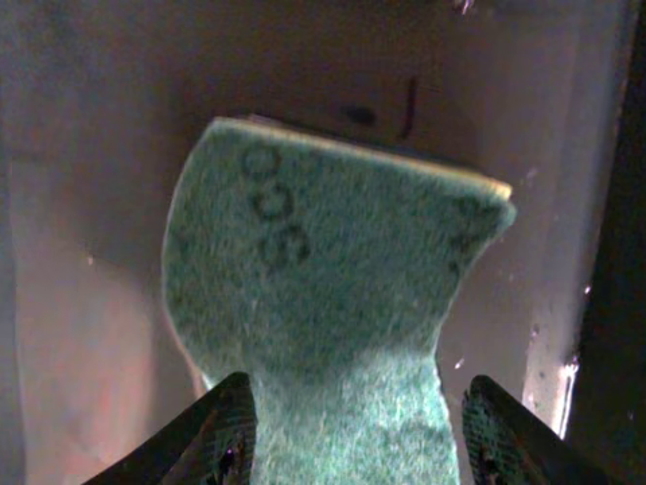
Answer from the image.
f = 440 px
Q: Distance of the point at (67, 30) relative to the green sponge at (329, 282), in mm? Return JSON.
A: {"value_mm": 85}
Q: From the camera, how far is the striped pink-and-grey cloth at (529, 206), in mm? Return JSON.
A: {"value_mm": null}
Q: How far is the point at (304, 72) from me, looking through this camera, in mm? Return JSON.
A: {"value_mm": 110}
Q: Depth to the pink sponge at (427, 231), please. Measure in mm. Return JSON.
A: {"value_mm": null}
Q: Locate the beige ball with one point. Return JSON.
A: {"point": null}
